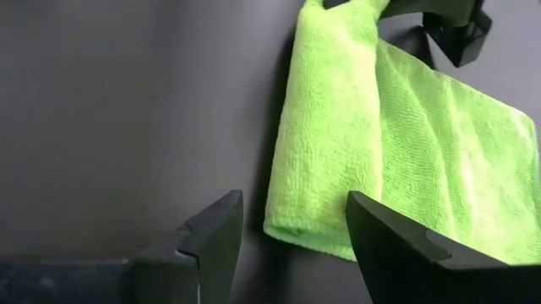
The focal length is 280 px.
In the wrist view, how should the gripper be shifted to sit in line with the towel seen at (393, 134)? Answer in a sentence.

The move is 64 mm right and 8 mm up.

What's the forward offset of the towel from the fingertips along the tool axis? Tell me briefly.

Looks like 64 mm.

